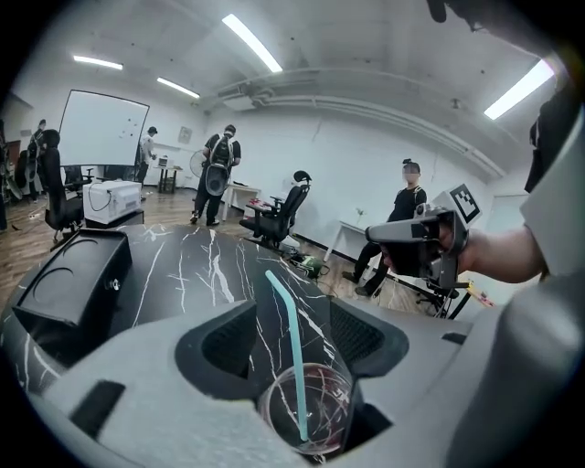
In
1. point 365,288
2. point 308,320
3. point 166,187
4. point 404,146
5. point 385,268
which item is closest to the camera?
point 308,320

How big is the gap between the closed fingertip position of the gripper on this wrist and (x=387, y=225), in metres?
0.152

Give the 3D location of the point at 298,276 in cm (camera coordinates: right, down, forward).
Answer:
(2.0, 14.1, 42.7)

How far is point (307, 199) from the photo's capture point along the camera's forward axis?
2.910m

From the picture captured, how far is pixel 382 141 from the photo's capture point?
2.131 meters

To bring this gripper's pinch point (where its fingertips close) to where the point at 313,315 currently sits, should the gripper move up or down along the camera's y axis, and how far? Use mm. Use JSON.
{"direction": "down", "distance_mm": 140}

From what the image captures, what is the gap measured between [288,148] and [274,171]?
2.048 feet

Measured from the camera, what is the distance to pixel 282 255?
80.48 inches

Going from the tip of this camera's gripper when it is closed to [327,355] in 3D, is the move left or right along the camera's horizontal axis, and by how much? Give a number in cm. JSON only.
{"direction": "right", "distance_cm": 5.8}

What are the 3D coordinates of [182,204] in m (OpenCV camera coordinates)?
(-2.713, -0.695, 2.848)

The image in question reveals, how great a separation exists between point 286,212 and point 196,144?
514.1cm

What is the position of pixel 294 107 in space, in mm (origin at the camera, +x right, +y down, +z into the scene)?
(67, -3061, 2681)

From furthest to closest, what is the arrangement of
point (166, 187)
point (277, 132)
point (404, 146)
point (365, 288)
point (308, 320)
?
1. point (166, 187)
2. point (277, 132)
3. point (404, 146)
4. point (365, 288)
5. point (308, 320)

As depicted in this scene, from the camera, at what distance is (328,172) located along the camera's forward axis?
104.18 inches

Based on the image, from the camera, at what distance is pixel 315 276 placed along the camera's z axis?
1.729 metres

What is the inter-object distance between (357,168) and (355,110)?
1.120m

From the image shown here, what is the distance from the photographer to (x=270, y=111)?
2928 mm

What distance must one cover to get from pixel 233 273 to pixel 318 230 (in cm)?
268.8

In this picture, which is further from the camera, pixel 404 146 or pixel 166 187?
pixel 166 187

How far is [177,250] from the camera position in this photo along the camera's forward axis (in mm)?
332

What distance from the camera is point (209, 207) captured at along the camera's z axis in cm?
214.3

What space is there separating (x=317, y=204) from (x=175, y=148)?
5.114m

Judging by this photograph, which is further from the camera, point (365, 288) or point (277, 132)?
point (277, 132)

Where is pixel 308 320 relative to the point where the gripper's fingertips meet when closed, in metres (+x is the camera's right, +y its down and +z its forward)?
(0.028, 0.141, 0.163)

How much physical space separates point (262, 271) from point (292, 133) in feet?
11.225

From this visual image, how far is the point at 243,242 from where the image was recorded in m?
0.523

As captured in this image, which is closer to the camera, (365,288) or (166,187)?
(365,288)
